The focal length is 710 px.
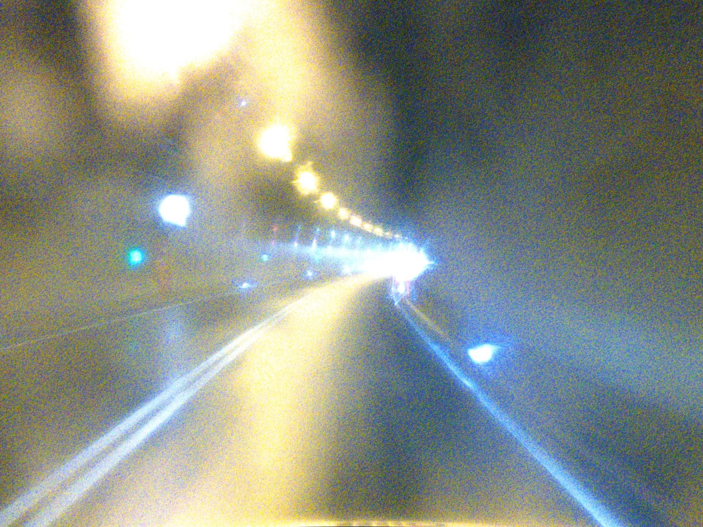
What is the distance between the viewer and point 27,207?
15714mm

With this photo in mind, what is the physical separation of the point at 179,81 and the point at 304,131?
660 cm

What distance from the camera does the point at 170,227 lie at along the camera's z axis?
27.4 meters

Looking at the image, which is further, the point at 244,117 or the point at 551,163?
the point at 244,117

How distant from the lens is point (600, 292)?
913cm

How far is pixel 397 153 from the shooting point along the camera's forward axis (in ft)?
82.6

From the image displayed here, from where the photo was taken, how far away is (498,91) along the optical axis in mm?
13169

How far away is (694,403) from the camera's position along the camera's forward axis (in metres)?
6.46

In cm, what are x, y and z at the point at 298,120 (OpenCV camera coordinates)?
(-144, -371, 1922)

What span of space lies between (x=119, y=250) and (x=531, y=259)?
1367 cm

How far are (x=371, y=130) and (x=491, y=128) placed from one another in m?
6.48

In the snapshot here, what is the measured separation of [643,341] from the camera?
25.4 feet

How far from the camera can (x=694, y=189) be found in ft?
22.4

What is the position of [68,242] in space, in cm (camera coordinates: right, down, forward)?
(-714, -50, 1795)

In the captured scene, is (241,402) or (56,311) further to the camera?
(56,311)

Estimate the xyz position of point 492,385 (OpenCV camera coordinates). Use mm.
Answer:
(1755, 1440, 8801)

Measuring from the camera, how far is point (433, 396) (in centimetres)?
811

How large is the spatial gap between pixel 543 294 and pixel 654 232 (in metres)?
4.24

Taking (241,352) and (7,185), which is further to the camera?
(7,185)

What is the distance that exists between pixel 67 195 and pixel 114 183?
2.85 meters

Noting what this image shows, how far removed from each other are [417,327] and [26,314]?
28.2 feet

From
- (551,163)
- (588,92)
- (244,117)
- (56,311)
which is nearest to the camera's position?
(588,92)

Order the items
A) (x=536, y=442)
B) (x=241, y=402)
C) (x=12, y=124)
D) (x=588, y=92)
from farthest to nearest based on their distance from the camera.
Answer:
(x=12, y=124), (x=588, y=92), (x=241, y=402), (x=536, y=442)
